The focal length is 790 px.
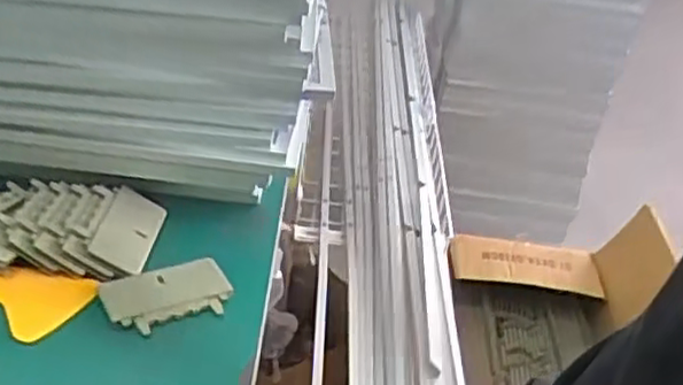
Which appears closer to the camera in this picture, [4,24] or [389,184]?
[4,24]

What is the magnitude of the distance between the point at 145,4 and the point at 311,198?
0.478 m

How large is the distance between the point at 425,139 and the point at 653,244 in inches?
14.69

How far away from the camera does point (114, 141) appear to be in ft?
1.929

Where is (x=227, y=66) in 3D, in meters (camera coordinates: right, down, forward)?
(-0.079, -0.088, 0.556)

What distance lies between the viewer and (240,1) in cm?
53.5

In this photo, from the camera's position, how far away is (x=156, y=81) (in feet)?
1.855

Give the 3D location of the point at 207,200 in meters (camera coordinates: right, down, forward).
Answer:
(-0.110, 0.007, 0.649)

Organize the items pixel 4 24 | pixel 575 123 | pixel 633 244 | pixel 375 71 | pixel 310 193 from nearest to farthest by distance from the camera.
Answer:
pixel 4 24 → pixel 310 193 → pixel 633 244 → pixel 375 71 → pixel 575 123

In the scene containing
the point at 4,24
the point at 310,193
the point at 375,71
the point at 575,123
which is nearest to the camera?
the point at 4,24

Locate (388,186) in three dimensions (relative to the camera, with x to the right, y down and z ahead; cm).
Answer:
(6.0, -0.7, 102.0)

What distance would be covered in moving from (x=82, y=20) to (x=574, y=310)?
0.919 meters

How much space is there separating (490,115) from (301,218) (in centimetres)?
80.4

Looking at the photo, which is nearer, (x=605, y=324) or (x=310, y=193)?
(x=310, y=193)

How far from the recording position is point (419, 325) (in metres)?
1.023

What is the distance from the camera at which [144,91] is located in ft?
1.872

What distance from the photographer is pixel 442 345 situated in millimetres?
1022

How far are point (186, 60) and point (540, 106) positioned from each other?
1216mm

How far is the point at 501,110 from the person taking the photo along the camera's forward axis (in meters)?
1.668

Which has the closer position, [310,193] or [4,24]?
[4,24]

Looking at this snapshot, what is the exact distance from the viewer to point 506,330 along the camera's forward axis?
1.226 m

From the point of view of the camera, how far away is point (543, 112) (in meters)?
1.653
